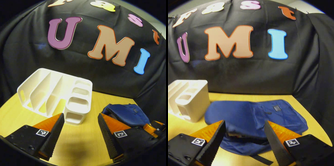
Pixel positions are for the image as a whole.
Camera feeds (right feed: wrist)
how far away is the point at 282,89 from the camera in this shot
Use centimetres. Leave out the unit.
68.3
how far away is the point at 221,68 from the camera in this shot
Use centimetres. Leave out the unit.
58.7
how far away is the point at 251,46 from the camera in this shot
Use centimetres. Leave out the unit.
54.0
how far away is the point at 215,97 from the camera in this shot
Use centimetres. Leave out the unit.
59.4
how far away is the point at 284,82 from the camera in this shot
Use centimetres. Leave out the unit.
66.2
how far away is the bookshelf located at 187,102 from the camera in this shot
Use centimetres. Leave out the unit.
23.3
